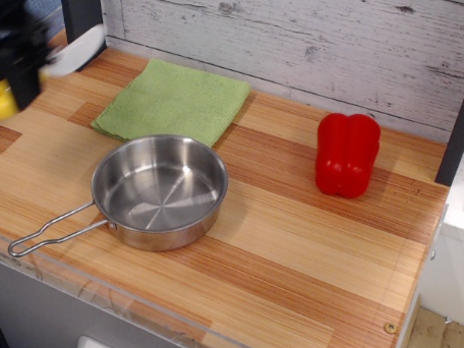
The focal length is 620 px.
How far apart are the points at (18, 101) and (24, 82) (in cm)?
1.8
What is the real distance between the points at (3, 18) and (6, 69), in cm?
3.3
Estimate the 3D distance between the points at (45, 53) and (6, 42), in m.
0.035
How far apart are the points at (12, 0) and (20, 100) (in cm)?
6.7
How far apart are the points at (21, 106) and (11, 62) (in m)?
0.039
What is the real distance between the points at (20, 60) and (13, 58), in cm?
0.6
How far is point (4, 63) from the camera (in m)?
0.410
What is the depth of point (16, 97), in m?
0.431
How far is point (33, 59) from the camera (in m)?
0.411
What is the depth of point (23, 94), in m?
0.427
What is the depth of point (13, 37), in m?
0.408
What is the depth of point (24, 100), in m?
0.432
